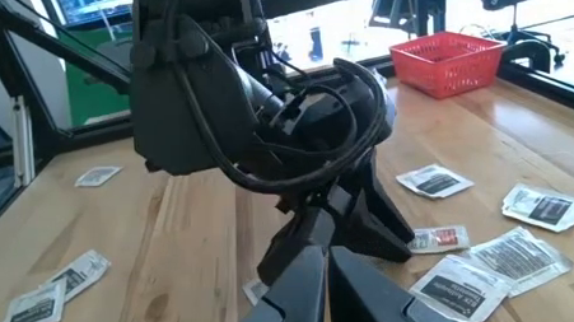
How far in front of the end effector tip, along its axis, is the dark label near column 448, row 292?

approx. 143 millimeters

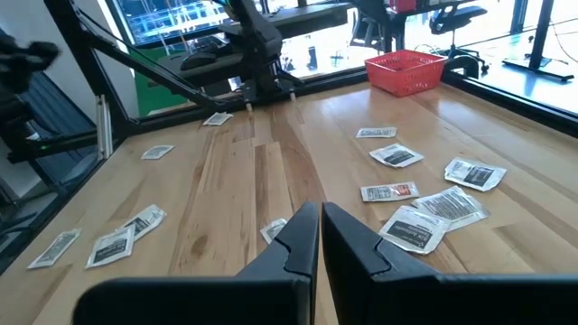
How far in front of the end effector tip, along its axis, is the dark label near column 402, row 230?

approx. 149 millimeters

